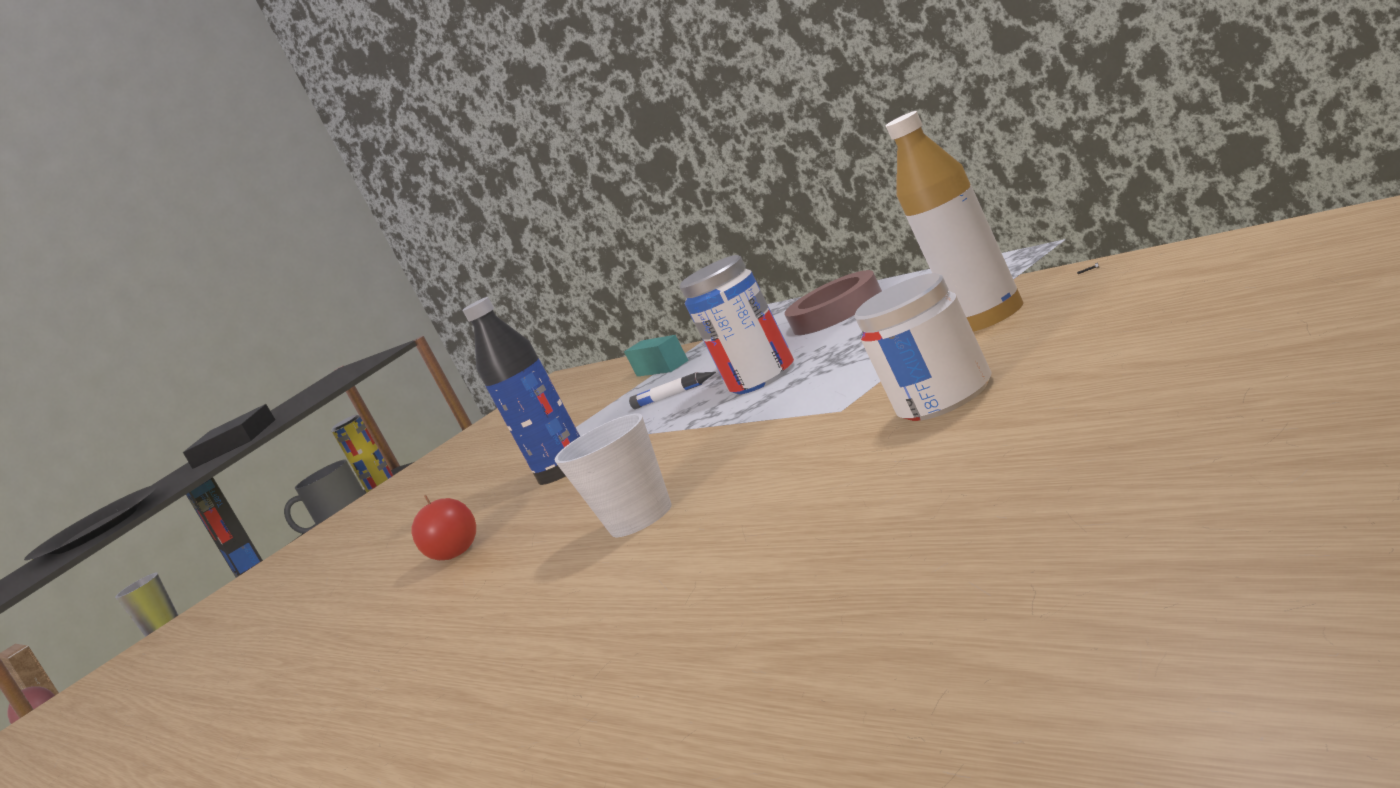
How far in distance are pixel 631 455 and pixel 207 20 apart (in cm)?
426.9

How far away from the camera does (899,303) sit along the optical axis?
3.921ft

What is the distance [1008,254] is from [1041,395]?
0.475 m

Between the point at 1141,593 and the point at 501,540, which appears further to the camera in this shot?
the point at 501,540

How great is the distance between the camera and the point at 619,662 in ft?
3.443

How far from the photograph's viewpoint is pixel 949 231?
53.57 inches

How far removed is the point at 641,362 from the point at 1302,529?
117.1cm

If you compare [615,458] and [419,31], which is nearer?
[615,458]

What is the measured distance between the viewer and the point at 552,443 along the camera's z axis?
160.0cm

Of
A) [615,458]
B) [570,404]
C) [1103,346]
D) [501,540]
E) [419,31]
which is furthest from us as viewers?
[419,31]

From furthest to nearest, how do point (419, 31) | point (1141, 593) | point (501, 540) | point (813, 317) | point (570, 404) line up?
point (419, 31) → point (570, 404) → point (813, 317) → point (501, 540) → point (1141, 593)

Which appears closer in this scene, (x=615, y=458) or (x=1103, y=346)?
(x=1103, y=346)

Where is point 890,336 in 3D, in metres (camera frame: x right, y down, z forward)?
(0.149, -0.045, 1.197)

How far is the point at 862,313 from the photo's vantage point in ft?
4.009

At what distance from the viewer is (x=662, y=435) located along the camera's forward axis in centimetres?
157.6

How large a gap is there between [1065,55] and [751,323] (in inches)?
97.13

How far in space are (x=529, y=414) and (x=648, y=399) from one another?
0.180m

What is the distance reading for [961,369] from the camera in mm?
1203

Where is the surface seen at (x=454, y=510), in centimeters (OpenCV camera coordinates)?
(-23.9, 11.3, 149.4)

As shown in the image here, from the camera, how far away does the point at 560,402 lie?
1.616m

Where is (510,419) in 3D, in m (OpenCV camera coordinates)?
(-0.198, 0.027, 1.600)

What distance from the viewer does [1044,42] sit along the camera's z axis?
3752 mm

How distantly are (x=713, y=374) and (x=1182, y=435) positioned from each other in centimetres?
79.0
